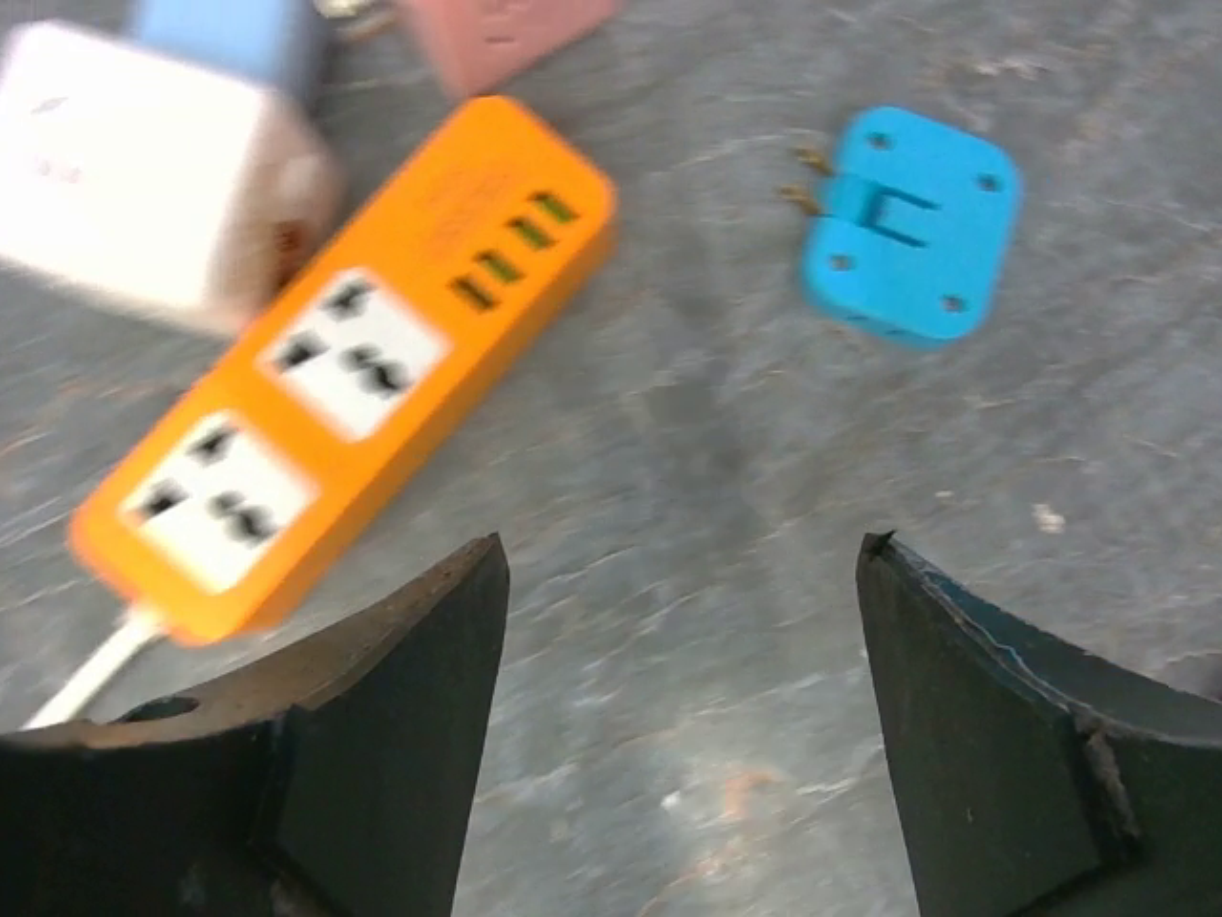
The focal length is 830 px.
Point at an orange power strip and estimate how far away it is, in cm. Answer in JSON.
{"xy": [344, 373], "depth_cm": 20.9}
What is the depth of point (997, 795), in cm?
8.4
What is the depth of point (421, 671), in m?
0.102
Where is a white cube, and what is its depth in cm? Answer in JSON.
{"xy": [123, 172], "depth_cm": 18.3}
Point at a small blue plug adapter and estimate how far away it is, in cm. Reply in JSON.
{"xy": [905, 224], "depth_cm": 24.5}
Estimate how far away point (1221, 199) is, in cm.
27.6
